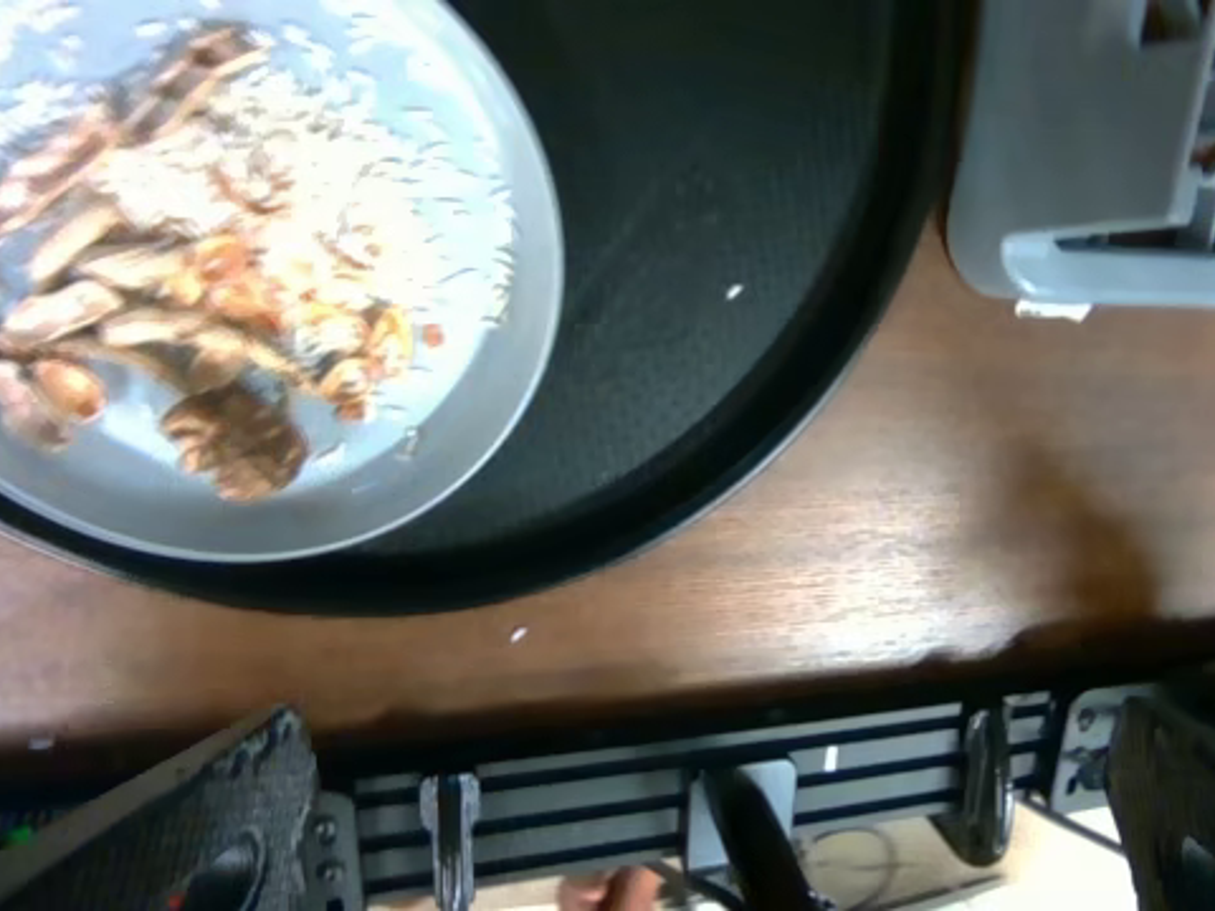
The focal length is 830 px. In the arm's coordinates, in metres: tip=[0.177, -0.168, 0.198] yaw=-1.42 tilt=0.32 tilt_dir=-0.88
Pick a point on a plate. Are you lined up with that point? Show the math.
Plate: at (380, 67)
Going straight down, the gripper lands at: (554, 386)
Error right in the picture ≈ -0.046 m
Error up in the picture ≈ 0.099 m
Picture right, in the arm's axes = (cos(yaw), sin(yaw)) = (cos(-1.42), sin(-1.42)) = (0.150, -0.989)
Picture up, in the arm's axes = (-sin(yaw), cos(yaw)) = (0.989, 0.150)
Move = error right × picture right + error up × picture up = -0.046 × (0.150, -0.989) + 0.099 × (0.989, 0.150) = (0.091, 0.060) m
New position = tip + move = (0.177, -0.168) + (0.091, 0.060) = (0.268, -0.108) m
Length of the move = √(0.091² + 0.060²) = 0.109 m
Lined up (within 0.02 m)? 0.109 ≥ 0.02, so no
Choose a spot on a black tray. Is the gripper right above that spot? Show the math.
Black tray: at (742, 117)
Going straight down, the gripper lands at: (554, 386)
Error right in the picture ≈ 0.067 m
Error up in the picture ≈ 0.090 m
Picture right, in the arm's axes = (cos(yaw), sin(yaw)) = (cos(-1.42), sin(-1.42)) = (0.150, -0.989)
Picture up, in the arm's axes = (-sin(yaw), cos(yaw)) = (0.989, 0.150)
Move = error right × picture right + error up × picture up = 0.067 × (0.150, -0.989) + 0.090 × (0.989, 0.150) = (0.099, -0.053) m
New position = tip + move = (0.177, -0.168) + (0.099, -0.053) = (0.276, -0.221) m
Length of the move = √(0.099² + (-0.053)²) = 0.112 m
Lined up (within 0.02 m)? 0.112 ≥ 0.02, so no
